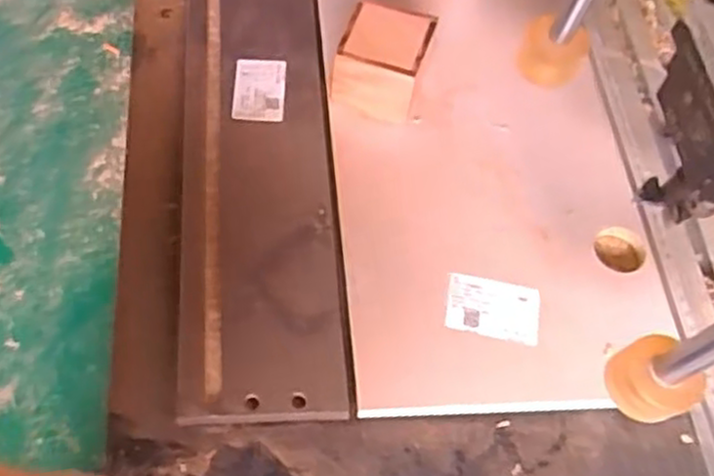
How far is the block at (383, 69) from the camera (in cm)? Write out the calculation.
Edge pixels: (395, 8), (362, 115)
Real size ≈ 8.5 cm
Size in pixels = √((395 − 362)² + (115 − 8)²) = 112 px
Focal length ≈ 750 px
Distance from the camera = focal length × real size ÷ size in pixels = 750 × 8.5 ÷ 112 = 56.9 cm
